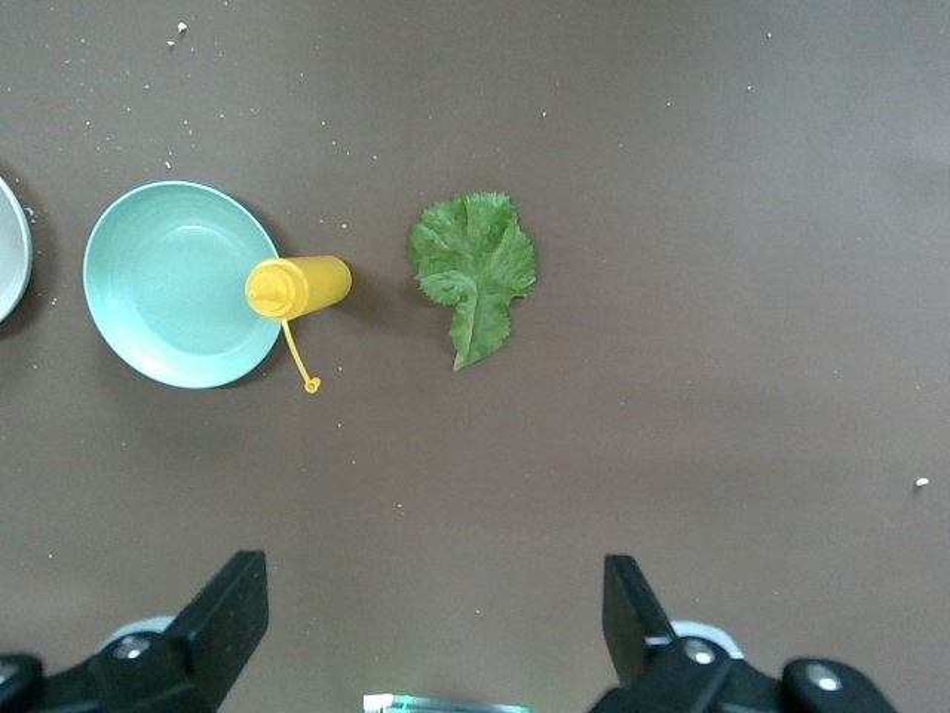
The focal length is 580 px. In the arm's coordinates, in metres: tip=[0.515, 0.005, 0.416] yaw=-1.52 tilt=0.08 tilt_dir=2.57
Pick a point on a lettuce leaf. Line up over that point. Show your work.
Lettuce leaf: pixel (469, 251)
Where the gripper would land: (482, 344)
Gap right in the picture ≈ -0.011 m
Gap up in the picture ≈ 0.091 m
Picture right, in the arm's axes = (cos(yaw), sin(yaw)) = (cos(-1.52), sin(-1.52)) = (0.051, -0.999)
Picture up, in the arm's axes = (-sin(yaw), cos(yaw)) = (0.999, 0.051)
Move = gap right × picture right + gap up × picture up = -0.011 × (0.051, -0.999) + 0.091 × (0.999, 0.051) = (0.090, 0.016) m
New position = tip + move = (0.515, 0.005) + (0.090, 0.016) = (0.605, 0.021) m
Distance to move = √(0.090² + 0.016²) = 0.091 m
Lined up before moving (within 0.02 m)? 0.091 ≥ 0.02, so no
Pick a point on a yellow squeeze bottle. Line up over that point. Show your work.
Yellow squeeze bottle: pixel (285, 288)
Where the gripper would land: (482, 344)
Gap right in the picture ≈ -0.139 m
Gap up in the picture ≈ 0.066 m
Picture right, in the arm's axes = (cos(yaw), sin(yaw)) = (cos(-1.52), sin(-1.52)) = (0.051, -0.999)
Picture up, in the arm's axes = (-sin(yaw), cos(yaw)) = (0.999, 0.051)
Move = gap right × picture right + gap up × picture up = -0.139 × (0.051, -0.999) + 0.066 × (0.999, 0.051) = (0.059, 0.142) m
New position = tip + move = (0.515, 0.005) + (0.059, 0.142) = (0.574, 0.147) m
Distance to move = √(0.059² + 0.142²) = 0.154 m
Lined up before moving (within 0.02 m)? 0.154 ≥ 0.02, so no
